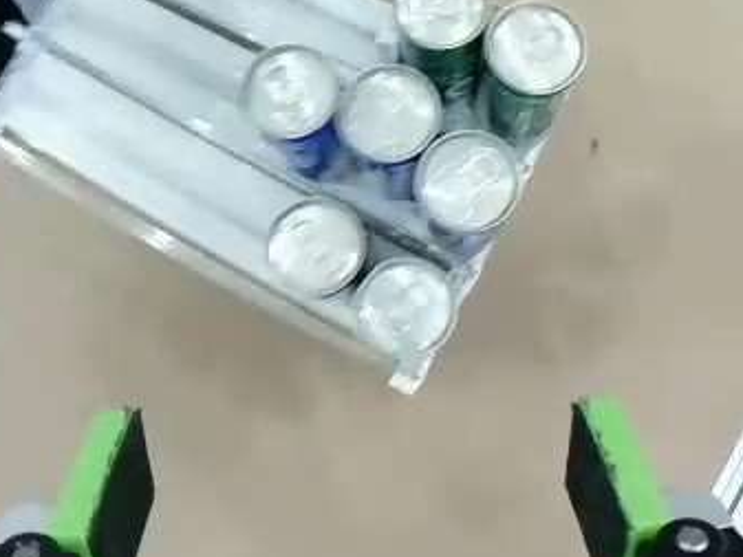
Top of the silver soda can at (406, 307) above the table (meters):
0.129
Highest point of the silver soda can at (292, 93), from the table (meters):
0.140
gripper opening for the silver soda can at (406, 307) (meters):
0.052
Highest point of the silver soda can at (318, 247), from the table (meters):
0.126
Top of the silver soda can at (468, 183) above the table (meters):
0.144
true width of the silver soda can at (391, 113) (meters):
0.048
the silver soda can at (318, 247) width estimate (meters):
0.050
